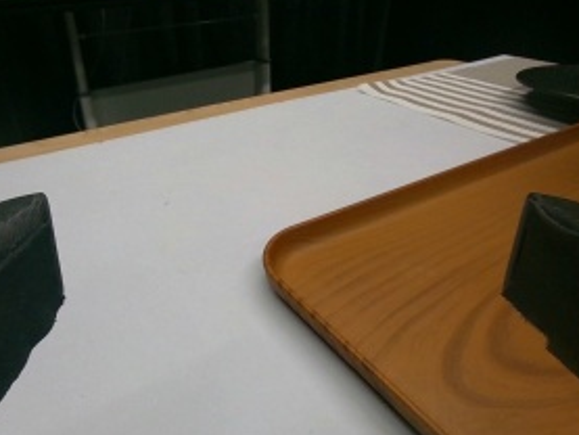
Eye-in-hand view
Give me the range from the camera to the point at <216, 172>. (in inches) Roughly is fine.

14

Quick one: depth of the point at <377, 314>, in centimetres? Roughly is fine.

21

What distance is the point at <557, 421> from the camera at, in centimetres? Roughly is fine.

17

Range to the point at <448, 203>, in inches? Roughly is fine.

12

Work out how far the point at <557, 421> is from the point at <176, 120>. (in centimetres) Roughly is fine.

43

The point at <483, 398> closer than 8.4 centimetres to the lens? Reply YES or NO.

NO

